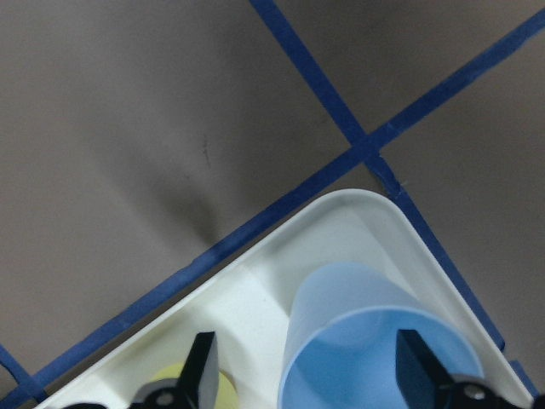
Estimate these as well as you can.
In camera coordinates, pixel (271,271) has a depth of 22.2 centimetres.
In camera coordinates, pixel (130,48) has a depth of 20.2 centimetres.
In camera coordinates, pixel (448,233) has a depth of 22.4 centimetres.
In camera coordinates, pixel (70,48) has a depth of 20.2 centimetres.
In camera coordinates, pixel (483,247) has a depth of 22.6 centimetres.
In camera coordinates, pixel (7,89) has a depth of 20.5 centimetres.
